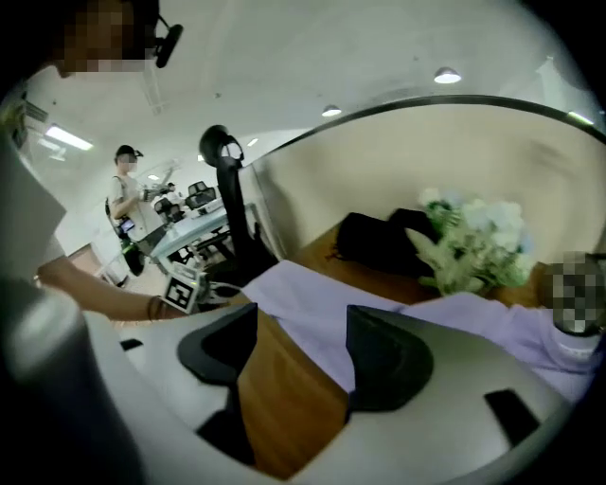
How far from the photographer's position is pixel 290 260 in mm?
307

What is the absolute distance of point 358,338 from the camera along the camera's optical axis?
0.223 ft

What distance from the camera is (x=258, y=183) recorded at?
0.833 meters

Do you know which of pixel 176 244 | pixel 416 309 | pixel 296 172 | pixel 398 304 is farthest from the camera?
pixel 176 244

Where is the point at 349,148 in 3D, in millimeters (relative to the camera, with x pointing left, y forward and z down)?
(-119, 316, -221)

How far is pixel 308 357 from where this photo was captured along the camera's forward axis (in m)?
0.134

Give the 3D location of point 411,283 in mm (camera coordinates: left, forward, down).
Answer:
(-161, 175, 70)

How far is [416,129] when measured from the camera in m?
0.188

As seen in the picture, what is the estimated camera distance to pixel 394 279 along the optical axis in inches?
7.56

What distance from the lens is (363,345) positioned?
2.49 inches

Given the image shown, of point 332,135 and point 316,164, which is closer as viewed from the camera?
point 332,135

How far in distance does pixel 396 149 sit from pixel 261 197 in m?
0.796

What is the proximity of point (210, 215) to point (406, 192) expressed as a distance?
1256 mm

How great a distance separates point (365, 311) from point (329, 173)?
1.346 ft

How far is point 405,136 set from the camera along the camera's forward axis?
0.211m

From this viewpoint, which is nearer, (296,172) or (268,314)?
(268,314)

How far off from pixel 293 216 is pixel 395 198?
1.582ft
